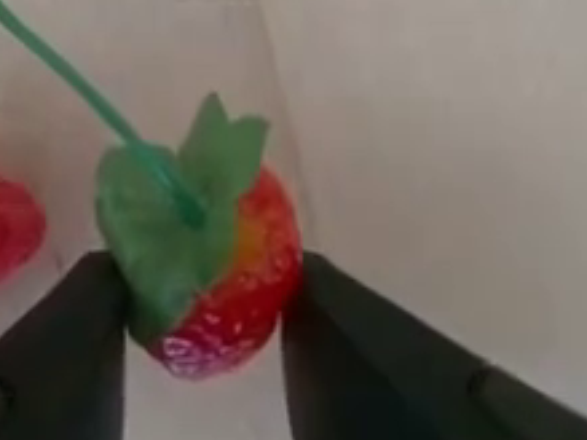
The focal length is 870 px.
Question: Estimate depth: point (197, 14).
Answer: around 124 mm

Question: From the camera's point of view, which is nearer: point (481, 12) or the strawberry @ (199, 264)?
Answer: the strawberry @ (199, 264)

Question: Tell me the distance from the viewpoint to point (580, 325).
Answer: around 139 mm

Question: distance camera point (20, 57)
Answer: around 122 mm

Question: Tell me if point (314, 245) is nearer to the camera than 200 mm.
Answer: yes

Question: Would you say point (89, 301) lies more than 180 mm from where the camera is?
Answer: no

Question: how far away is point (54, 17) from the camera in this shot
Answer: around 122 mm

